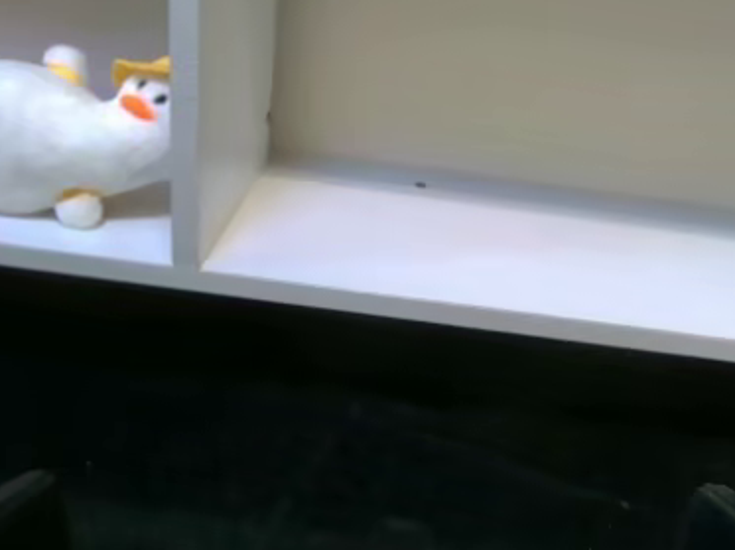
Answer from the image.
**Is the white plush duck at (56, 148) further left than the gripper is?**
Yes

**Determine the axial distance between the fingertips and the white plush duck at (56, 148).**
Approx. 9.0 inches

